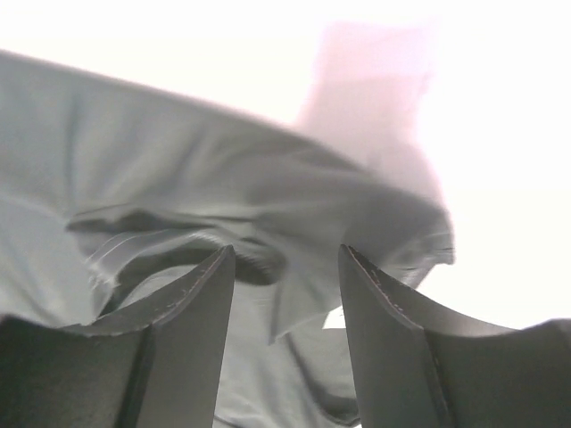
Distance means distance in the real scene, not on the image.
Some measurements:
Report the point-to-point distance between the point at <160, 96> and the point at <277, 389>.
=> 21.9 cm
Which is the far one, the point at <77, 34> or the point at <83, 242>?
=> the point at <83, 242>
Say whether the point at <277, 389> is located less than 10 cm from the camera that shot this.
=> no
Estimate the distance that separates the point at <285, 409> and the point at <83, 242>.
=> 19.6 cm
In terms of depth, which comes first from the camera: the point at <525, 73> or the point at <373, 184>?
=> the point at <525, 73>
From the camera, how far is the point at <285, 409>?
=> 27.5 cm
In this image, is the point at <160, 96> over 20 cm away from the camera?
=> no
